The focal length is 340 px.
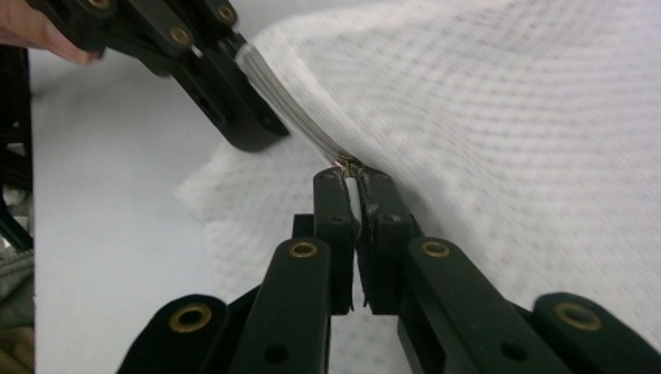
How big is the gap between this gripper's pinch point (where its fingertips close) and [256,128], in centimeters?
4.3

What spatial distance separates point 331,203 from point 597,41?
137mm

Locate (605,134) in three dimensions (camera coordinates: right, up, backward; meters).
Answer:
(0.102, 0.019, -0.125)

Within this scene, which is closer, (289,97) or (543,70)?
(289,97)

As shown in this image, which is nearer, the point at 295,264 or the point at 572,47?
the point at 295,264

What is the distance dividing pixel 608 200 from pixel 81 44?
0.179m

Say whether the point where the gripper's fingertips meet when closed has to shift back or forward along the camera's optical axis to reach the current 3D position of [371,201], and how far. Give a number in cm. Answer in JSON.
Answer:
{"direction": "back", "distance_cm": 2.9}

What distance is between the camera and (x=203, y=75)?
0.119 metres

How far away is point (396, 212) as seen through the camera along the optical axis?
0.078m

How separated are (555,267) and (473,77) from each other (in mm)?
83

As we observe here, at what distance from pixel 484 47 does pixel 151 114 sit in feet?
0.593

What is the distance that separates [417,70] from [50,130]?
0.767 feet

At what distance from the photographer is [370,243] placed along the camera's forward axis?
0.080 meters

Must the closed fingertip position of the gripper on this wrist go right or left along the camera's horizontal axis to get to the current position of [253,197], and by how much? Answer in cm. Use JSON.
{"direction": "left", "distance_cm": 4.4}

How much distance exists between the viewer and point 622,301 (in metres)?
0.106

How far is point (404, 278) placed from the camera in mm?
75

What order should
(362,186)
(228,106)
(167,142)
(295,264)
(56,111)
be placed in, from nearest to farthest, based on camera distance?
(295,264) < (362,186) < (228,106) < (167,142) < (56,111)

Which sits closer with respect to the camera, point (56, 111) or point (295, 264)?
point (295, 264)

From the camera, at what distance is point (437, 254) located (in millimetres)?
70

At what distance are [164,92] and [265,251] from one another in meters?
0.126

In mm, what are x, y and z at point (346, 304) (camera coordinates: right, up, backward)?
(4, -28, -79)

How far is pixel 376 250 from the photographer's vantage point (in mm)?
76

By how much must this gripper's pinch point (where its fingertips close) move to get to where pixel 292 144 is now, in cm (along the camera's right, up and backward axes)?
(-2.6, 2.6, -4.1)

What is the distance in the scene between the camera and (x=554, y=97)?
13.5cm

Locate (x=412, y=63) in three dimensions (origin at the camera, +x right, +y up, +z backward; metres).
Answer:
(0.036, 0.054, -0.146)

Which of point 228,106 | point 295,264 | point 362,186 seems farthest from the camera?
point 228,106

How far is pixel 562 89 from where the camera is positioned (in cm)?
13.5
